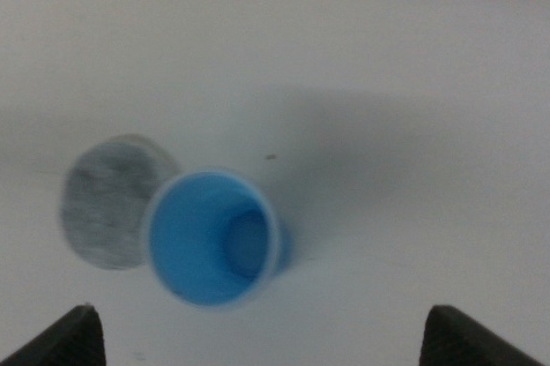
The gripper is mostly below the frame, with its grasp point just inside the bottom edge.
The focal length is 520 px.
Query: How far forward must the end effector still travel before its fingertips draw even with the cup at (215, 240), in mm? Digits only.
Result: 189
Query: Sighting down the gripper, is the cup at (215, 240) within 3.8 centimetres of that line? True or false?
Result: False
